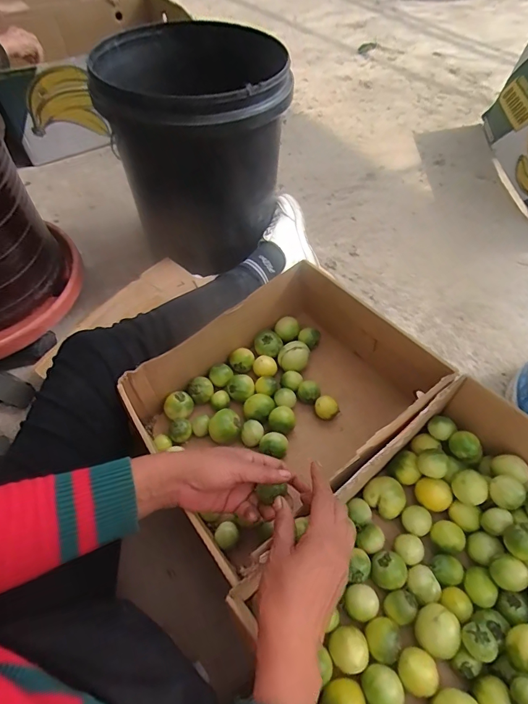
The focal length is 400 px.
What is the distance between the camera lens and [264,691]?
0.863 ft

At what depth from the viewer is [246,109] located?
0.54 meters

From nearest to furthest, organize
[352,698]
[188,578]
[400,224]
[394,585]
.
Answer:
[352,698] → [394,585] → [188,578] → [400,224]

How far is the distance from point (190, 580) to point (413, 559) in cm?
27.2

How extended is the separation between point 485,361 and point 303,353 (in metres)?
0.37

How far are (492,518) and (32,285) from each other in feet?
2.36

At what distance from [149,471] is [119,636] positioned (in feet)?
0.44

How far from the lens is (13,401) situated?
648mm

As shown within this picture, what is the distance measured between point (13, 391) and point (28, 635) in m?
0.42

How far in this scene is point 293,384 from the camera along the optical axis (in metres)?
0.57

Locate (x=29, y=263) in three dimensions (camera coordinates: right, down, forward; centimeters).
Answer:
(-37.4, -14.1, 63.7)

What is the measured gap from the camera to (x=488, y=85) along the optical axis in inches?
51.71

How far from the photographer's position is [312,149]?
1.13 meters

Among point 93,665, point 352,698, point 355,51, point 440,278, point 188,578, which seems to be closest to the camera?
point 93,665

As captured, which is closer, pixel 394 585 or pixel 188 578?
pixel 394 585

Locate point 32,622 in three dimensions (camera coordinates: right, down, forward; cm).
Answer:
(-19.5, 22.7, 33.7)

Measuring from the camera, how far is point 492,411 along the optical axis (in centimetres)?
46.8

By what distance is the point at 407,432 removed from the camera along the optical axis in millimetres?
432

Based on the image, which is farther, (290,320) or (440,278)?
(440,278)

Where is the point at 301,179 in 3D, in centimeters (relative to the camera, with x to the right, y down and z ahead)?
(9.8, -45.2, 104.1)

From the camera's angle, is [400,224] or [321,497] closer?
[321,497]

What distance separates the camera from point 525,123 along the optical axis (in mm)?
1006

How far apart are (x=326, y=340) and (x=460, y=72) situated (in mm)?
1365
